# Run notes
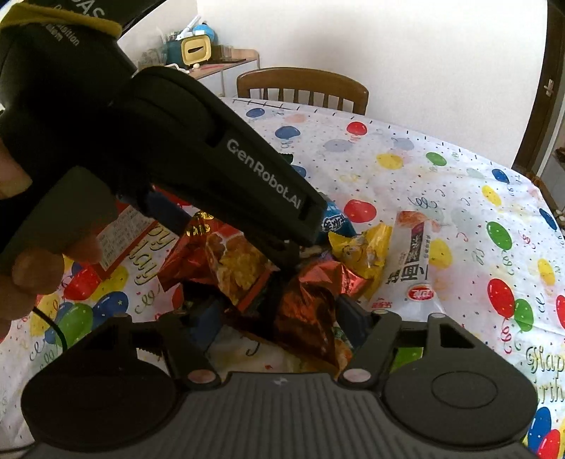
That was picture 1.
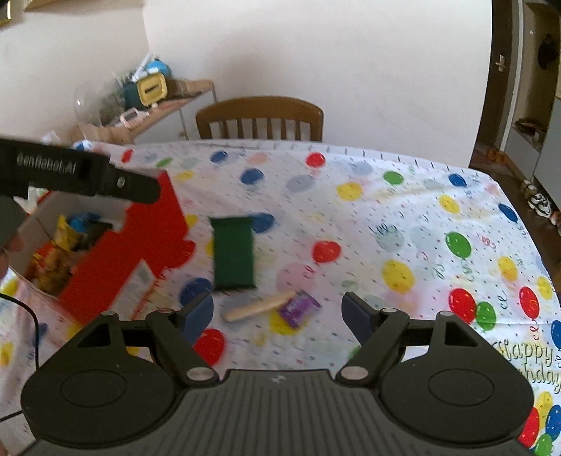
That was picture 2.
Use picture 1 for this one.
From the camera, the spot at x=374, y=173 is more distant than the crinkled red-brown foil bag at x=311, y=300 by 208 mm.
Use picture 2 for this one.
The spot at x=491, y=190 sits 386 mm from the camera.
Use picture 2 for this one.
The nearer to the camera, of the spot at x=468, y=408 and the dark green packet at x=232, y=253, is the spot at x=468, y=408.
